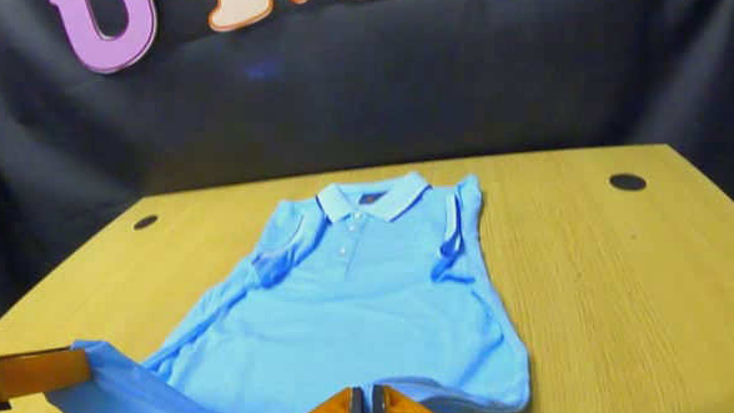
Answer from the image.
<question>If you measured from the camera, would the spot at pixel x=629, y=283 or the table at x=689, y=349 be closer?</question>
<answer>the table at x=689, y=349</answer>
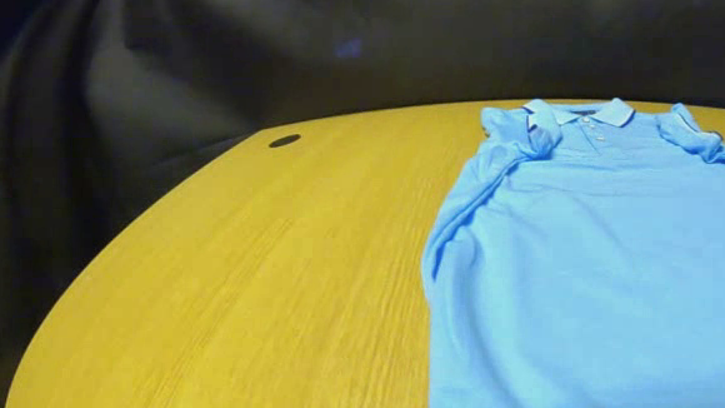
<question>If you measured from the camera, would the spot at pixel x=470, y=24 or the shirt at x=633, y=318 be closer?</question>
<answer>the shirt at x=633, y=318</answer>
